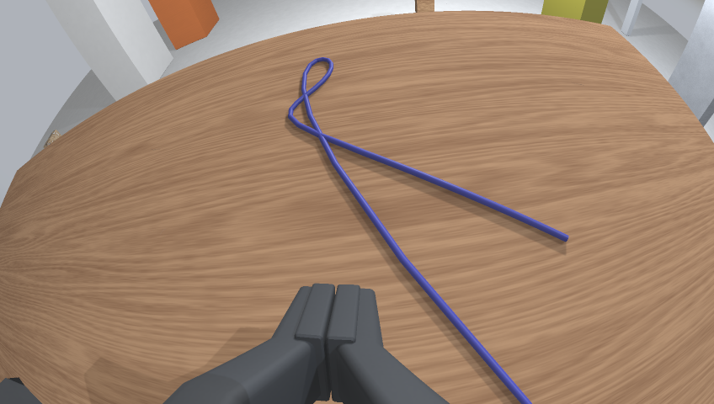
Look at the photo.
From the camera, how far is pixel (591, 107)?
Answer: 15 cm
If I'm looking through this camera, how far away is pixel (345, 209)?
Answer: 14 cm
Pixel (509, 310) and pixel (121, 105): how much farther off is the second one?
Answer: 16 cm
Pixel (58, 212): more than 9 cm from the lens or not?
Answer: yep
What's the camera's distance to pixel (658, 215)?
Answer: 11 cm
camera to pixel (427, 118) distance pls
Answer: 16 cm
So how far is pixel (121, 105) from pixel (658, 215)?
Answer: 52 cm
